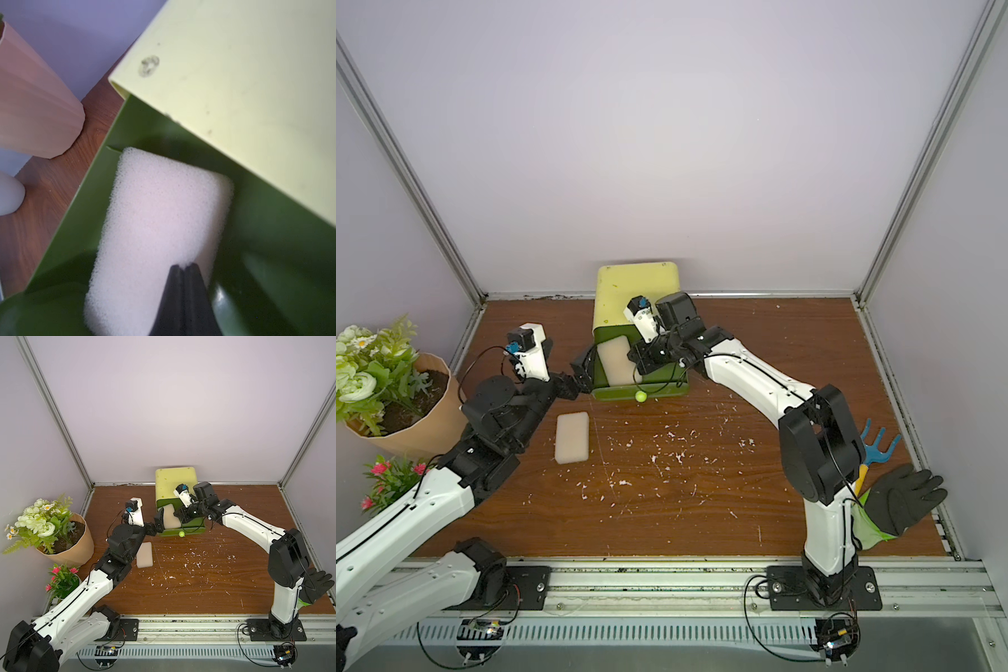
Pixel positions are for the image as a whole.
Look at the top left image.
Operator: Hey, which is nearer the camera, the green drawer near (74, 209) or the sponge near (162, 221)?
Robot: the sponge
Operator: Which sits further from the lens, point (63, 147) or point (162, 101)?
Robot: point (63, 147)
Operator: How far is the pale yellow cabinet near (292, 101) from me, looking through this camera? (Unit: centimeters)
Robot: approx. 6.1 centimeters
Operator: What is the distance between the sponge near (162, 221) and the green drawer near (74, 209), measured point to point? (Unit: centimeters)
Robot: approx. 6.2 centimeters
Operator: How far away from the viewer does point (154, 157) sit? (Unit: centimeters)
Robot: approx. 11.5 centimeters
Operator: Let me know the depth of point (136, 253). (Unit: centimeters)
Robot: approx. 11.1 centimeters
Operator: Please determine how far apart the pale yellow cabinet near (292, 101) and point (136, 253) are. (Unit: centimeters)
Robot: approx. 10.3 centimeters
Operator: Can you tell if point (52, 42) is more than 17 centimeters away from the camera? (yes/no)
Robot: yes
